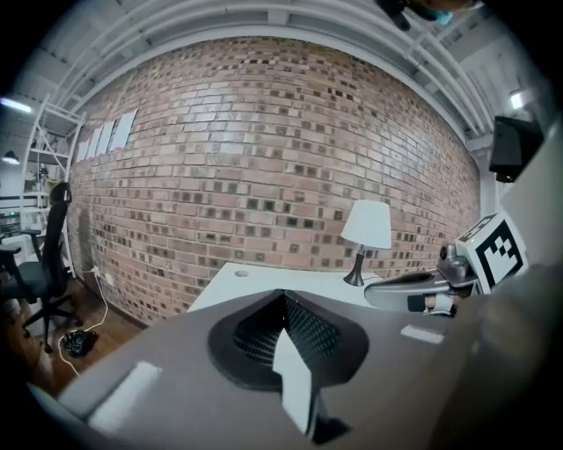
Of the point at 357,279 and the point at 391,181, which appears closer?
the point at 357,279

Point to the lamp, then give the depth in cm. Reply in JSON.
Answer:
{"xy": [367, 226], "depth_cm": 43.7}

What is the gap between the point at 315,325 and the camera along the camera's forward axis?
0.199 ft

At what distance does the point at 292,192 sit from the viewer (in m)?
0.58

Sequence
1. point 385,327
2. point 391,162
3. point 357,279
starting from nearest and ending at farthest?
point 385,327
point 357,279
point 391,162

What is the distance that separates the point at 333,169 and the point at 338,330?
65.6cm

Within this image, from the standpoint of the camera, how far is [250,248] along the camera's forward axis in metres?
0.58

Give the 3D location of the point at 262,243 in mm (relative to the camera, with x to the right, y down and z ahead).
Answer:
(-81, 88, 587)

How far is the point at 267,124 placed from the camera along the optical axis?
536mm

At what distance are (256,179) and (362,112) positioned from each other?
0.74m

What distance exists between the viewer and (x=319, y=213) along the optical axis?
593mm

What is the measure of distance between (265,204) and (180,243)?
46.0cm

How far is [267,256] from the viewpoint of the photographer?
594 millimetres

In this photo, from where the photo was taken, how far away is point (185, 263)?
0.57m

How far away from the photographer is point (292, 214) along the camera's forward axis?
585mm

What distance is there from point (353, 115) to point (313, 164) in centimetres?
41.5

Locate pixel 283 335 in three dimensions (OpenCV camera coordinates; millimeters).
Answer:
(7, 248, 244)

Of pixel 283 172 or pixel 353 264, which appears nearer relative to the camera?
pixel 283 172
